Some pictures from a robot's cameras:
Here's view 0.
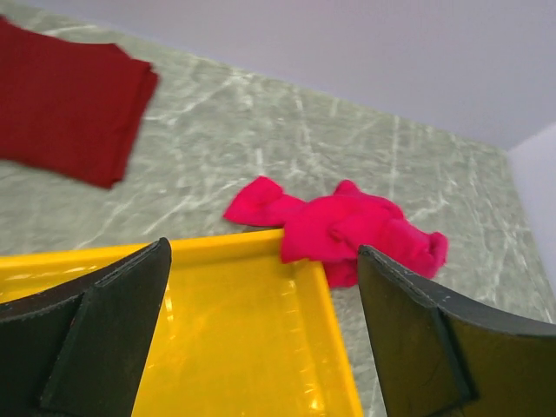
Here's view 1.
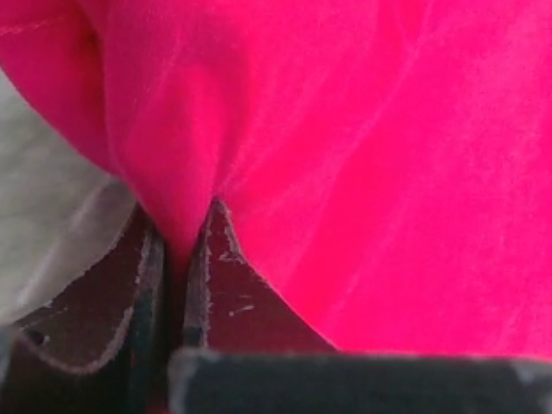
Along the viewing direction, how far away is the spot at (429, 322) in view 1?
28.8 centimetres

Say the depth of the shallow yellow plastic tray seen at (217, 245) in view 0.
39.5 centimetres

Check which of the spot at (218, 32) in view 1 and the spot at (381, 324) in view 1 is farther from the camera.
the spot at (381, 324) in view 1

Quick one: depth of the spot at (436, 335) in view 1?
29.2 centimetres

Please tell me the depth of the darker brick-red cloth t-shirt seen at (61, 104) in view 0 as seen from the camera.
44.0 centimetres

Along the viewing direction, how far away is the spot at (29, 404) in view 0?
7.0 centimetres

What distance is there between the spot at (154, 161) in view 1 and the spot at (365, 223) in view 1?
14.1 centimetres

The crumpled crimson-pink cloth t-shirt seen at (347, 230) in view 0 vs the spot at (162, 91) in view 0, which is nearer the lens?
the crumpled crimson-pink cloth t-shirt seen at (347, 230) in view 0

